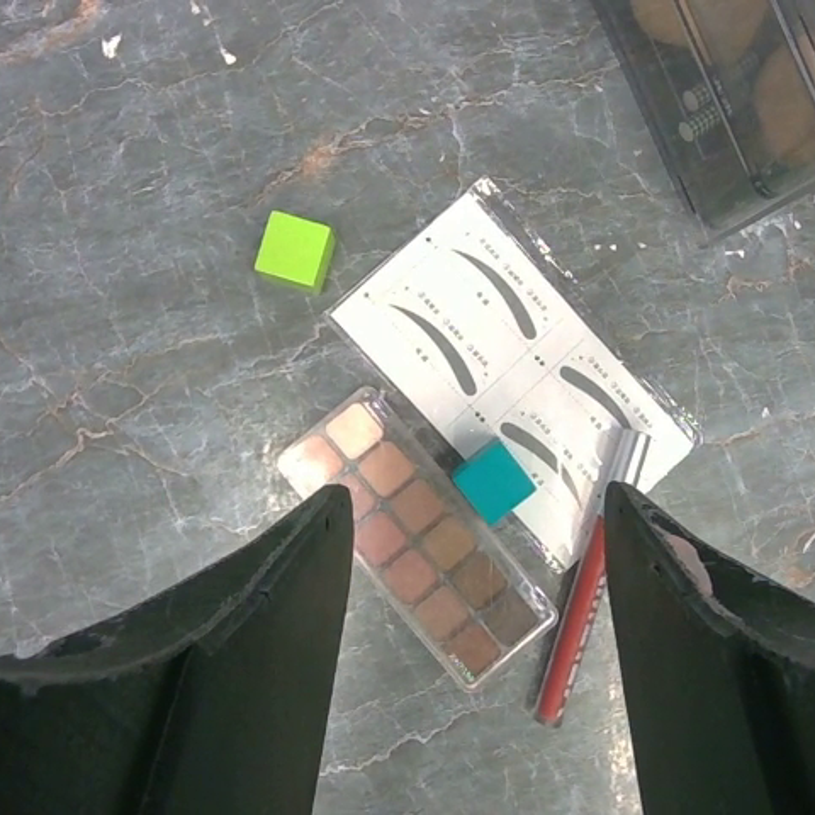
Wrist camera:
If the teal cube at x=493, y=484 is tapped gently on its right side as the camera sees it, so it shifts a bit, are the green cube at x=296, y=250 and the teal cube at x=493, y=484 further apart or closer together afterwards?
closer together
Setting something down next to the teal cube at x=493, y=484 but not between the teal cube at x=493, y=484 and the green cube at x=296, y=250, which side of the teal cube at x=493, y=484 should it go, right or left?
right
